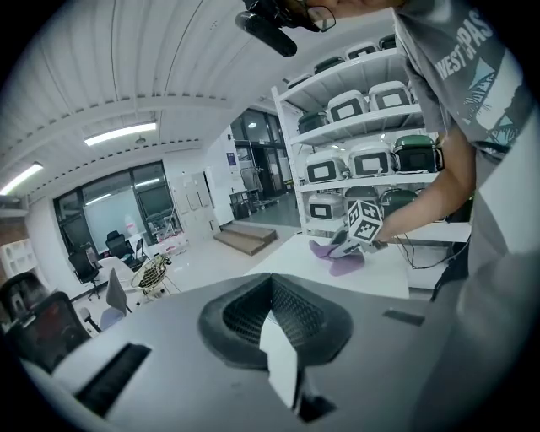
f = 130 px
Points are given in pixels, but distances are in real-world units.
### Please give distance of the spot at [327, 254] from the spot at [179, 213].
11.0 feet

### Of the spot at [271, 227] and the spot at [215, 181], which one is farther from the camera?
the spot at [215, 181]

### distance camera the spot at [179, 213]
8.9 feet

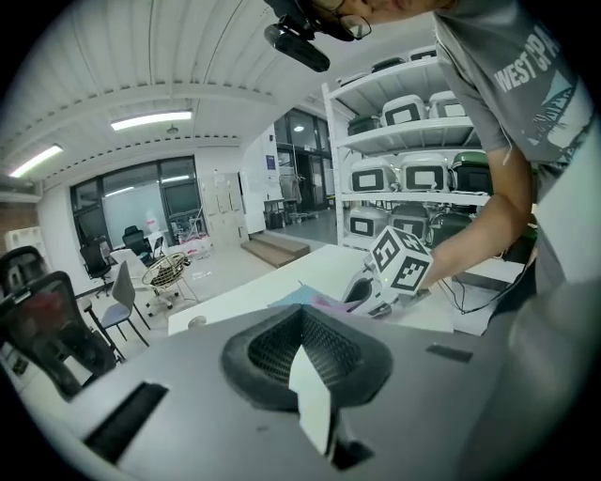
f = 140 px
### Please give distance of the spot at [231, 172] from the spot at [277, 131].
8.5 feet

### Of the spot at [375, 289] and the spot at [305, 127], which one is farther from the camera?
the spot at [305, 127]

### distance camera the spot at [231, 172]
10.6 feet

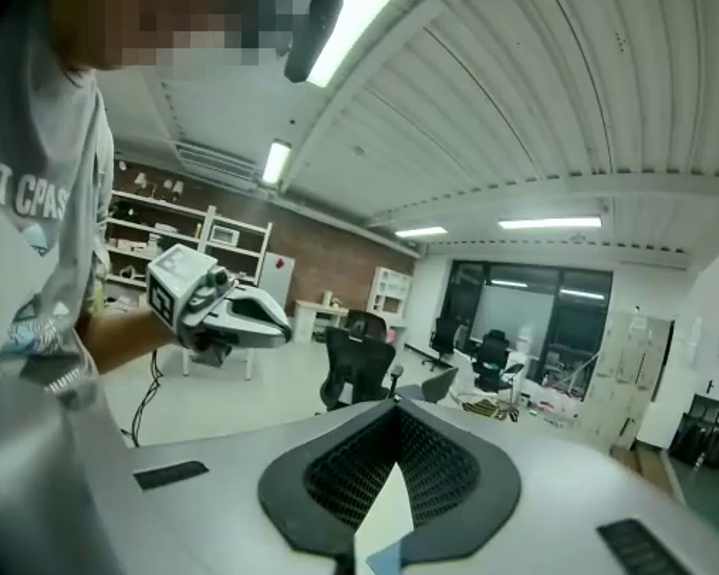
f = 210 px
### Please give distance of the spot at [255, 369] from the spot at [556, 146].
13.0 feet

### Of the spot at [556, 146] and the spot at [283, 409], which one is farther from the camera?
the spot at [283, 409]

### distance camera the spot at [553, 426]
6.2 feet

